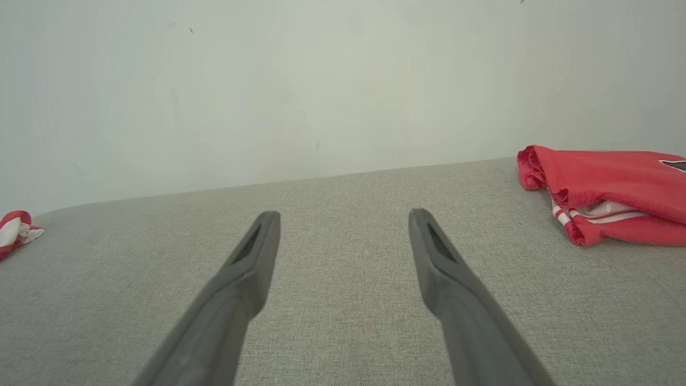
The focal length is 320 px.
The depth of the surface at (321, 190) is 17.2 in.
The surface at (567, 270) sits 9.5 in from the camera.
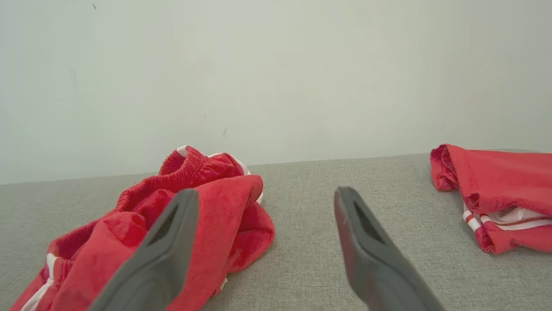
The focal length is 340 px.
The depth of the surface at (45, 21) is 23.4 in.
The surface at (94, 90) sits 25.0 in from the camera.
